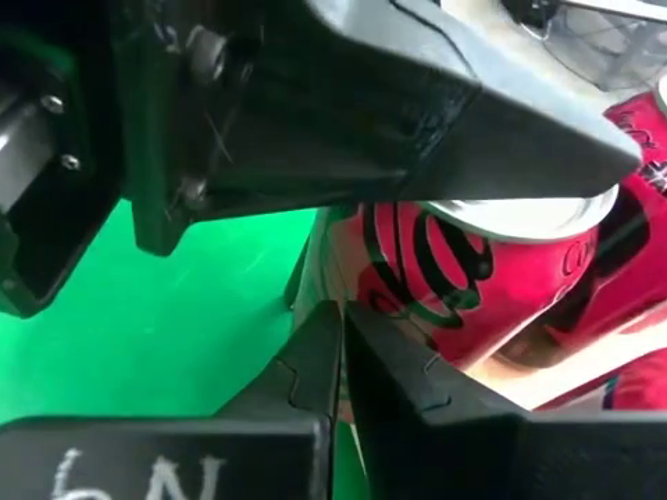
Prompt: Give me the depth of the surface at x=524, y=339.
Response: 20.1cm

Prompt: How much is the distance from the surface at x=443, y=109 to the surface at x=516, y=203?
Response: 3.9cm

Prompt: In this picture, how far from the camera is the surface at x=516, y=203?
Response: 9.4cm

